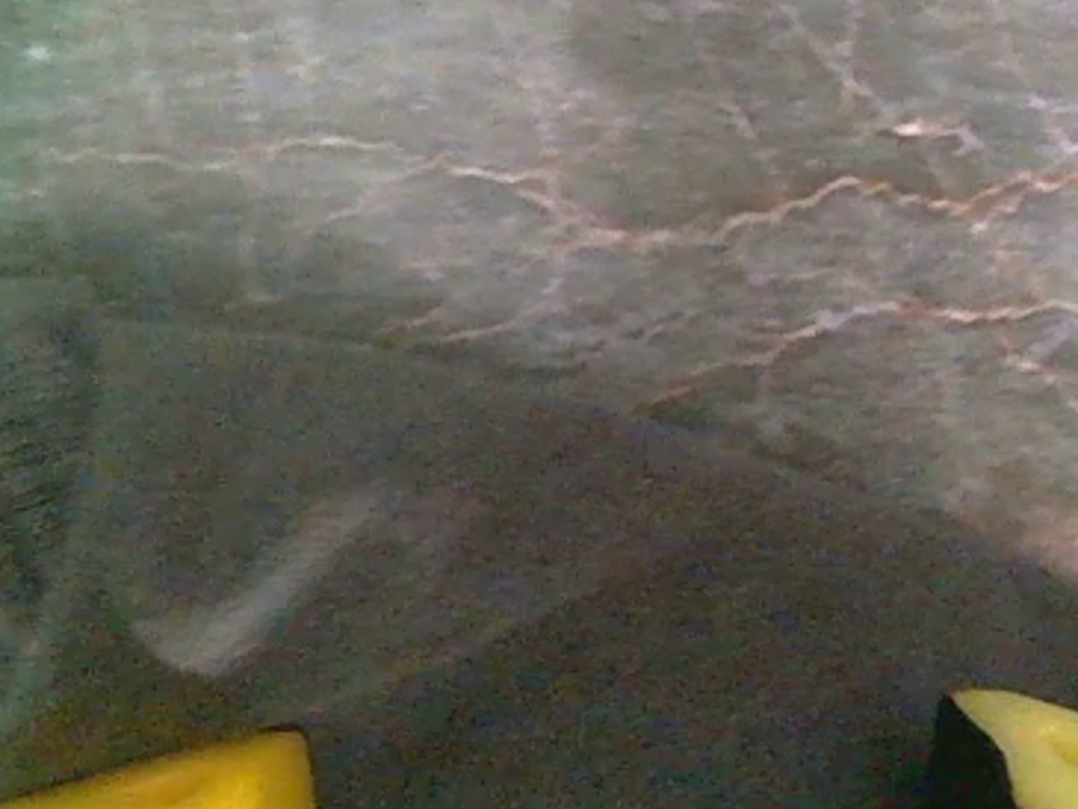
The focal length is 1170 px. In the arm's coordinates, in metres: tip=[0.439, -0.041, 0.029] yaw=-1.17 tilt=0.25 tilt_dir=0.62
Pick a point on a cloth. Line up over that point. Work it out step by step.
Cloth: pixel (612, 671)
Spot straight below the gripper: (625, 685)
Error right in the picture ≈ -0.001 m
Error up in the picture ≈ 0.002 m
Picture right, in the arm's axes = (cos(yaw), sin(yaw)) = (cos(-1.17), sin(-1.17)) = (0.390, -0.921)
Picture up, in the arm's axes = (-sin(yaw), cos(yaw)) = (0.921, 0.390)
Move = error right · picture right + error up · picture up = -0.001 · (0.390, -0.921) + 0.002 · (0.921, 0.390) = (0.001, 0.002) m
Goal = tip + move = (0.439, -0.041) + (0.001, 0.002) = (0.440, -0.039) m
Length of the move = √(0.001² + 0.002²) = 0.002 m
Lined up before the move (within 0.02 m)? 0.002 < 0.02, so yes
